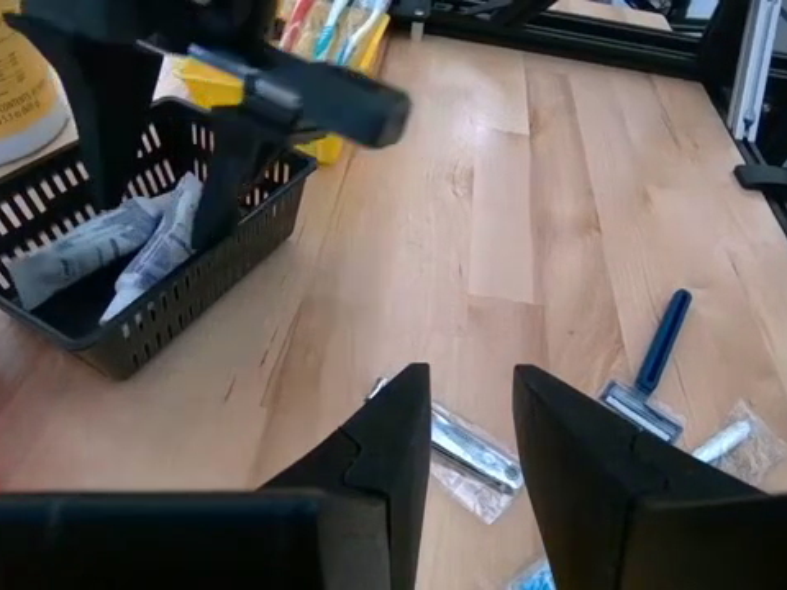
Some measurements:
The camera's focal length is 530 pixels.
gripper aim correction toward the black basket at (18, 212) (cm; positive means right and down): (-20.8, -0.9)
the black basket distance along gripper axis (cm): 15.6
